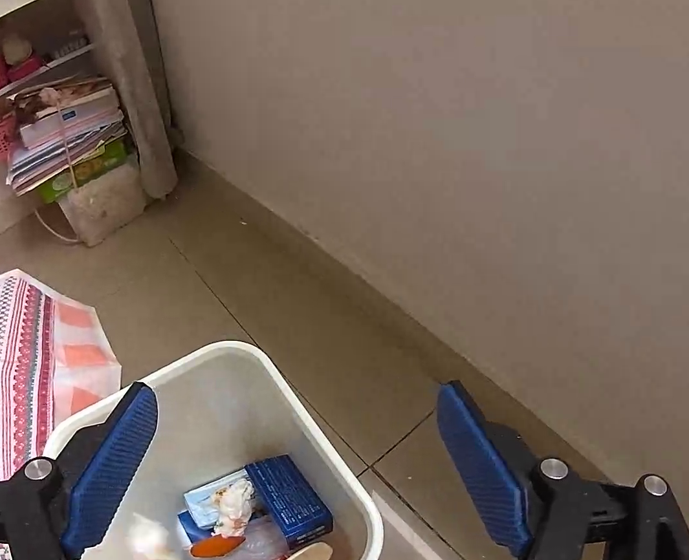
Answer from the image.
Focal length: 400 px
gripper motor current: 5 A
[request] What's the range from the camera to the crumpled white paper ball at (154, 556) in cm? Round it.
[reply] The range from the camera to the crumpled white paper ball at (154, 556) is 32 cm.
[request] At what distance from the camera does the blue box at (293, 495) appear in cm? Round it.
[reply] The distance from the camera to the blue box at (293, 495) is 38 cm.
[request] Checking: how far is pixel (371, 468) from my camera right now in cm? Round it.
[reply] Along the camera's viewing axis, pixel (371, 468) is 50 cm out.
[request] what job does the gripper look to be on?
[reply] probably dropping trash in a bin
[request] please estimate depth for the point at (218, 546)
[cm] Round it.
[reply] The distance from the camera to the point at (218, 546) is 36 cm.
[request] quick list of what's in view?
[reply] bin with trash, patterned bag, stacked papers, curtain, wall, tiled floor, gripper fingers
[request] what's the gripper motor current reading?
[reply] The gripper motor current reads 5 A.
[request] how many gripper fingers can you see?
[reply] Two gripper fingers are visible.
